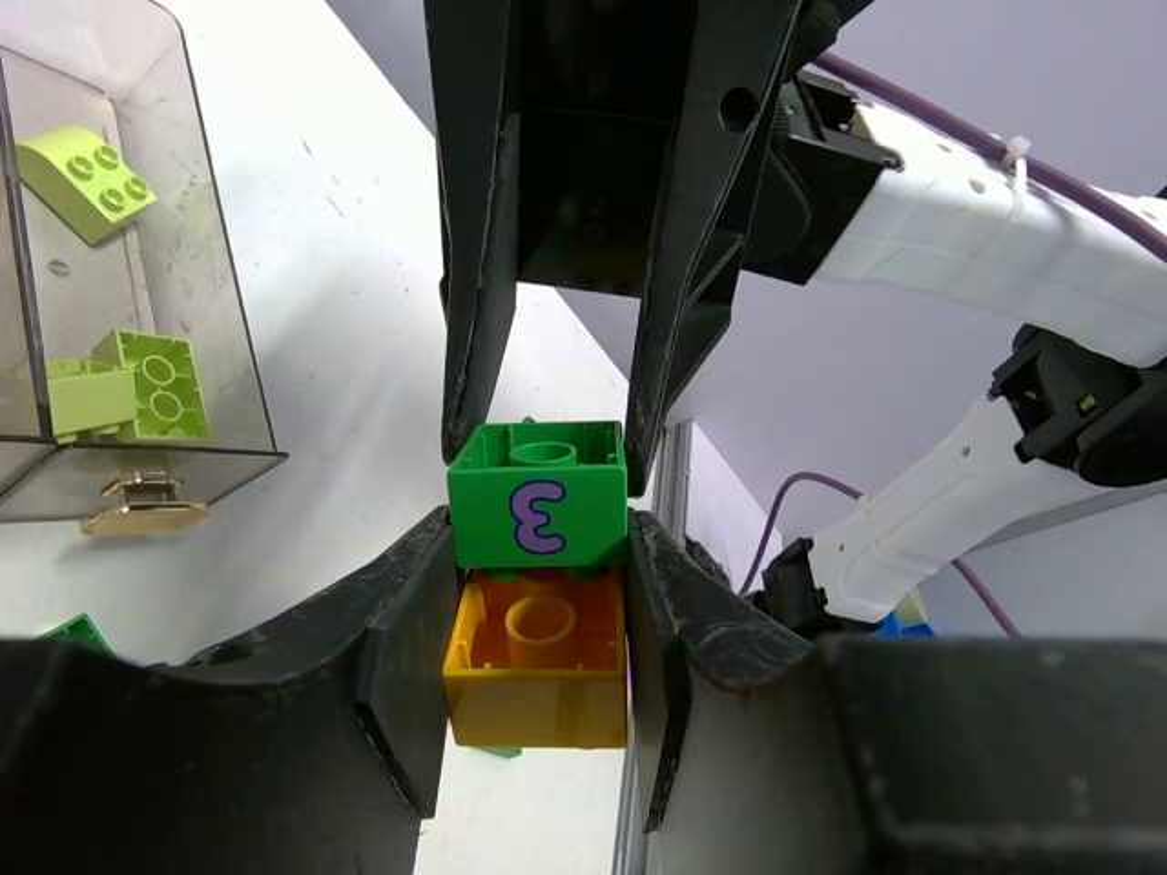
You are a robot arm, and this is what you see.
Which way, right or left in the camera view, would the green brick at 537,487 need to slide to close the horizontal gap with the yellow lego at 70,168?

left

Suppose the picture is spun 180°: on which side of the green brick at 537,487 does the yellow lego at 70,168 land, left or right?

right

